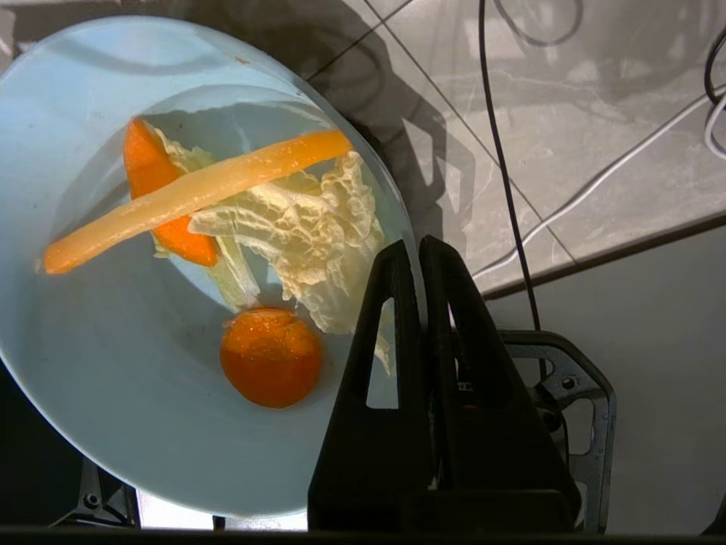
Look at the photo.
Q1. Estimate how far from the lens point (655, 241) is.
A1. roughly 78.1 cm

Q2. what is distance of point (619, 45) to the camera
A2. roughly 54.3 cm

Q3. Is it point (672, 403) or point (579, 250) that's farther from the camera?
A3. point (579, 250)

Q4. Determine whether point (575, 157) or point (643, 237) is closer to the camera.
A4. point (575, 157)

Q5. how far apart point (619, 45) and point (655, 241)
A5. roughly 36.8 cm

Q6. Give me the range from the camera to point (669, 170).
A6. roughly 67.6 cm

